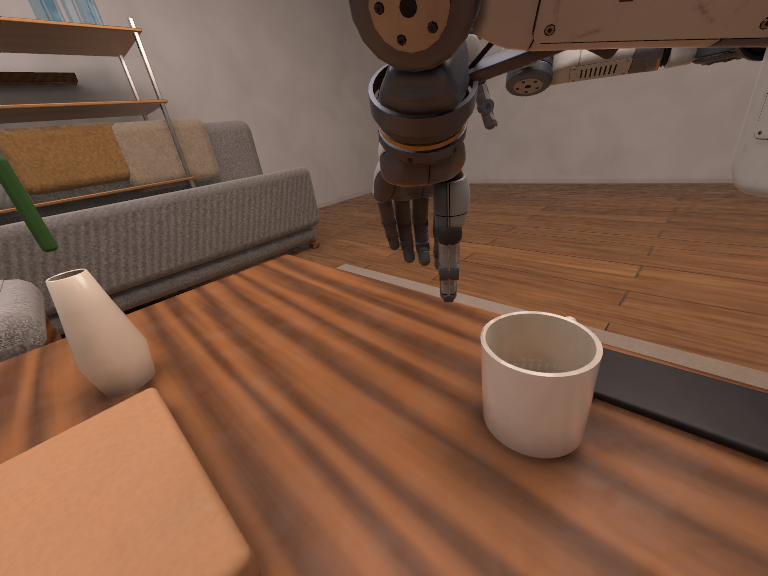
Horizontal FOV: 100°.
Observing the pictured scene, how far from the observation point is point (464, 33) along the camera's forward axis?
0.465 ft

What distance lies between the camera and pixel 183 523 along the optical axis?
0.226 metres

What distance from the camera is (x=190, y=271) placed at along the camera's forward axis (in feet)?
5.918

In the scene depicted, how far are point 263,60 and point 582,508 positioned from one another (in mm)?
3809

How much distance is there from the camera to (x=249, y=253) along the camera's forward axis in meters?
2.014

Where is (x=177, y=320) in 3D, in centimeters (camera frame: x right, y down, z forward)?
(-38.2, 6.0, 59.8)

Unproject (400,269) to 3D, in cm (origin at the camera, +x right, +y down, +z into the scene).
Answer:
(9.2, -10.3, 179.5)

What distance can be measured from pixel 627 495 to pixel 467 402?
0.453 feet

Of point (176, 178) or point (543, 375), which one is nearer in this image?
point (543, 375)

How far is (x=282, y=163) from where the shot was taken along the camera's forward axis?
11.000 feet

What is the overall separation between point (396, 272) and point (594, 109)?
8.412 ft

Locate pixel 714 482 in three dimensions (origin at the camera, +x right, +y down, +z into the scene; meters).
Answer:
(0.242, 0.142, 0.237)

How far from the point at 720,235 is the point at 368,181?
3.413 metres

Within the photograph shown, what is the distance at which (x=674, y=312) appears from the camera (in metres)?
1.123

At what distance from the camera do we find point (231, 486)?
0.933 feet

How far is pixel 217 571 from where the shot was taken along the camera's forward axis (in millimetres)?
197

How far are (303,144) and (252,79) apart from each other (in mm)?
714

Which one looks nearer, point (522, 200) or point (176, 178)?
point (176, 178)

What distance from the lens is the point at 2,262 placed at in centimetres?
127.8

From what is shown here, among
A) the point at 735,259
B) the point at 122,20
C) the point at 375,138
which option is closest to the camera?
the point at 735,259

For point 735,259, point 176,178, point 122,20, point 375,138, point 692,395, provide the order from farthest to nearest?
point 375,138
point 122,20
point 176,178
point 735,259
point 692,395

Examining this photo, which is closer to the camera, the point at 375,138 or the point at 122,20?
the point at 122,20

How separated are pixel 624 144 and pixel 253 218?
310.6 centimetres
